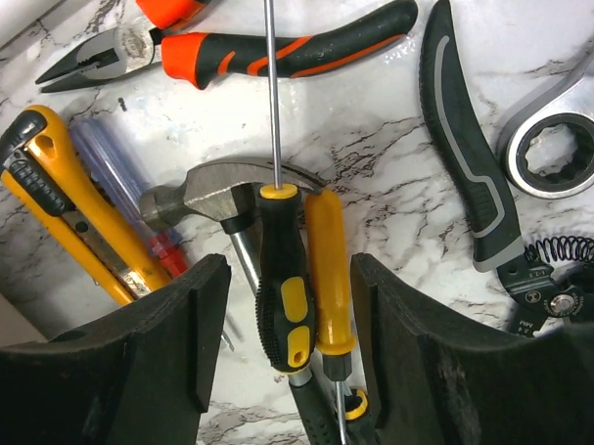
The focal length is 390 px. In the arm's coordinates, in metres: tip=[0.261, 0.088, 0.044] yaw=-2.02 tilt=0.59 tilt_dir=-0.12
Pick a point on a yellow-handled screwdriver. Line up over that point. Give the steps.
Yellow-handled screwdriver: at (323, 209)
Where the gripper would land: (289, 262)
Gap right in the picture ≈ 0.011 m
Gap up in the picture ≈ 0.017 m
Picture right, in the arm's axes = (cos(yaw), sin(yaw)) = (cos(-2.02), sin(-2.02)) = (-0.434, -0.901)
Picture up, in the arm's axes = (-sin(yaw), cos(yaw)) = (0.901, -0.434)
Move = gap right × picture right + gap up × picture up = 0.011 × (-0.434, -0.901) + 0.017 × (0.901, -0.434) = (0.011, -0.017) m
Goal = tip + move = (0.261, 0.088) + (0.011, -0.017) = (0.272, 0.071) m
Distance to move = √(0.011² + (-0.017)²) = 0.02025 m
Lined up to begin with (within 0.02 m)? 0.02025 ≥ 0.02, so no
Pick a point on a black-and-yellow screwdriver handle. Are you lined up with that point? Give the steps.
Black-and-yellow screwdriver handle: at (286, 303)
Where the gripper would land: (289, 262)
Gap right in the picture ≈ -0.001 m
Gap up in the picture ≈ -0.015 m
Picture right, in the arm's axes = (cos(yaw), sin(yaw)) = (cos(-2.02), sin(-2.02)) = (-0.434, -0.901)
Picture up, in the arm's axes = (-sin(yaw), cos(yaw)) = (0.901, -0.434)
Move = gap right × picture right + gap up × picture up = -0.001 × (-0.434, -0.901) + (-0.015) × (0.901, -0.434) = (-0.013, 0.007) m
Goal = tip + move = (0.261, 0.088) + (-0.013, 0.007) = (0.248, 0.095) m
Distance to move = √((-0.013)² + 0.007²) = 0.015 m
Lined up (within 0.02 m)? 0.015 < 0.02, so yes
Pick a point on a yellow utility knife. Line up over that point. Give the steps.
Yellow utility knife: at (35, 163)
Where the gripper would land: (289, 262)
Gap right in the picture ≈ -0.112 m
Gap up in the picture ≈ 0.035 m
Picture right, in the arm's axes = (cos(yaw), sin(yaw)) = (cos(-2.02), sin(-2.02)) = (-0.434, -0.901)
Picture up, in the arm's axes = (-sin(yaw), cos(yaw)) = (0.901, -0.434)
Move = gap right × picture right + gap up × picture up = -0.112 × (-0.434, -0.901) + 0.035 × (0.901, -0.434) = (0.080, 0.086) m
Goal = tip + move = (0.261, 0.088) + (0.080, 0.086) = (0.341, 0.174) m
Distance to move = √(0.080² + 0.086²) = 0.117 m
Lined up to begin with (within 0.02 m)? 0.117 ≥ 0.02, so no
